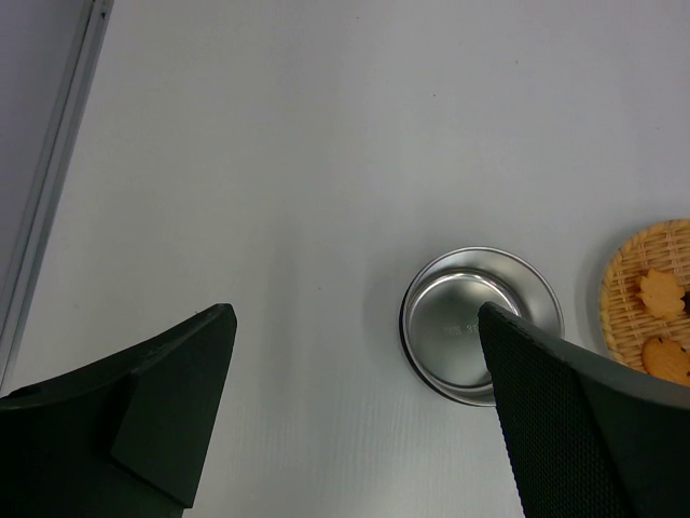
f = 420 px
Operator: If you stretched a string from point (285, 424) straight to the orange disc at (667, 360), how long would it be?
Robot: Approx. 31.8 cm
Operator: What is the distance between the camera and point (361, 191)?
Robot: Approx. 40.8 cm
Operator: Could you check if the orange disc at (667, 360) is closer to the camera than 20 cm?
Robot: No
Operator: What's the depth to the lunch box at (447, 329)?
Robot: Approx. 36.5 cm
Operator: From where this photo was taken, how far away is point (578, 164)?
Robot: Approx. 40.8 cm
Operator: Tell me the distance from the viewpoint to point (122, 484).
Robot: Approx. 8.2 cm
